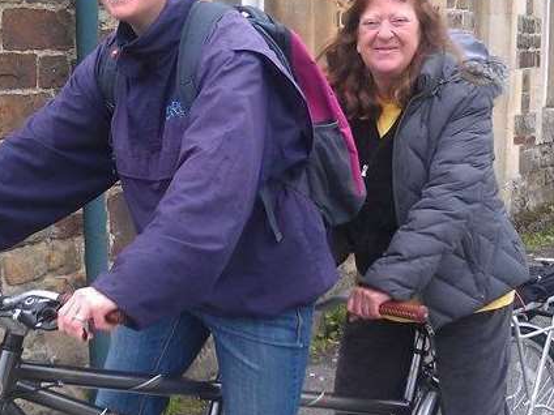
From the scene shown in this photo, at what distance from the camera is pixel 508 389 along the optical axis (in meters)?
4.04

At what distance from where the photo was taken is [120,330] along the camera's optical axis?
3.18m

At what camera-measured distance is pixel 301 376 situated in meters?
3.00

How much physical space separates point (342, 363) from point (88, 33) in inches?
76.6

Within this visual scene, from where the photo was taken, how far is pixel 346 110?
3.55m

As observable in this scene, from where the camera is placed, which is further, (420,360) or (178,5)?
(420,360)

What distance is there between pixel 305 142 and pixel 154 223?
19.6 inches

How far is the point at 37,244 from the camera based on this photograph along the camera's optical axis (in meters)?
4.97

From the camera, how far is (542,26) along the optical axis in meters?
11.6

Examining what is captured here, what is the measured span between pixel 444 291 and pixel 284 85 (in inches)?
34.4

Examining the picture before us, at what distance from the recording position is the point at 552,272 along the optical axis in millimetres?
3932

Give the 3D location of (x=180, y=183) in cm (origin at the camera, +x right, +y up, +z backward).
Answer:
(-20, 5, -258)

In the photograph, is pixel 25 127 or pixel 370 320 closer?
pixel 25 127

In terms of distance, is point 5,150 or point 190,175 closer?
point 190,175

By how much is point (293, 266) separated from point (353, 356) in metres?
0.89

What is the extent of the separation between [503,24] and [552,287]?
267 inches

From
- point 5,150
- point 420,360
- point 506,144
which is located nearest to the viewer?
point 5,150

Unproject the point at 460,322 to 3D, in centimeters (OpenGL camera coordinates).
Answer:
(51, -32, -347)

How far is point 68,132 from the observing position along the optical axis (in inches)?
122

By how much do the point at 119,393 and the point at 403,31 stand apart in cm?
123

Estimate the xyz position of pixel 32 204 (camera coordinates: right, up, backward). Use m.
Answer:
(-0.60, 0.01, -3.08)

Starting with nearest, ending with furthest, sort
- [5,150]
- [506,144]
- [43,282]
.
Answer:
[5,150]
[43,282]
[506,144]

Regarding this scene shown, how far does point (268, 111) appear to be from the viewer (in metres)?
2.81
